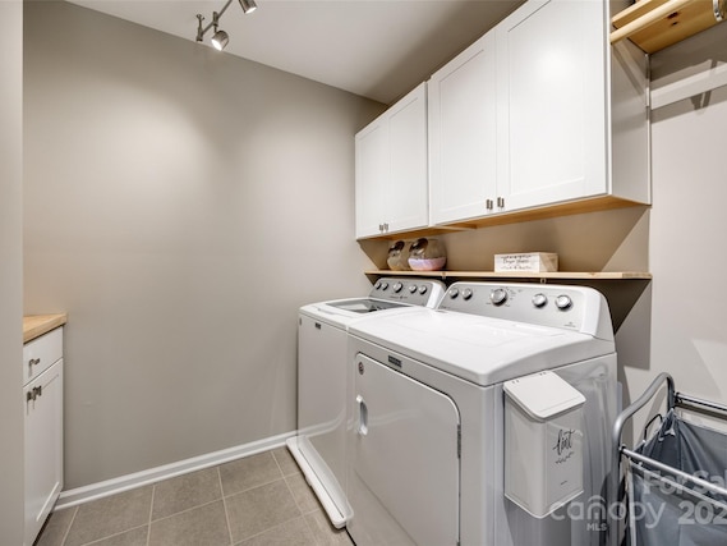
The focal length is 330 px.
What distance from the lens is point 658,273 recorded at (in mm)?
1255

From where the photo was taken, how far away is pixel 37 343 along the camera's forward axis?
4.57 feet

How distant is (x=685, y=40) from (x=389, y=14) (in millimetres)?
1305

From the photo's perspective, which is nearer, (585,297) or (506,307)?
(585,297)

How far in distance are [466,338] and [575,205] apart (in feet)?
2.43

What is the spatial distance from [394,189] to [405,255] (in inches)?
20.7

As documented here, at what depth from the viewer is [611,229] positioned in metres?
1.40

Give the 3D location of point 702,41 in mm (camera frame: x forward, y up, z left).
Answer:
(1147, 811, -1188)

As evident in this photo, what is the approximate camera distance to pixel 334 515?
1594mm

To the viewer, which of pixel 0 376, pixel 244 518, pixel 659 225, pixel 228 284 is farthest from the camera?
pixel 228 284

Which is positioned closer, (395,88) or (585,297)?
(585,297)

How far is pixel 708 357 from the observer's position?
114cm

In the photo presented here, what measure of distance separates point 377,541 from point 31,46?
2.78 m

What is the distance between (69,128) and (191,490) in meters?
2.04

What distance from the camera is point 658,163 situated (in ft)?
4.10

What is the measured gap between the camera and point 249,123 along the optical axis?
7.20 ft

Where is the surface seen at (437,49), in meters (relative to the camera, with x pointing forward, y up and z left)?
(2.03, 1.38, -0.46)

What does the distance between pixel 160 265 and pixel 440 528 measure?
1892mm

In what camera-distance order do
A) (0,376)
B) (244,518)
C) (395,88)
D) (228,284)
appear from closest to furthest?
(0,376), (244,518), (228,284), (395,88)

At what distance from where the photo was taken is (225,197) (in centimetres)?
212

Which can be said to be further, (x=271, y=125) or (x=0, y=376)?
(x=271, y=125)

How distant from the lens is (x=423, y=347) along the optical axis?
1069 mm

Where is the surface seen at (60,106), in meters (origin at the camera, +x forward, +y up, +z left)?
(1.71, 0.85, 1.55)
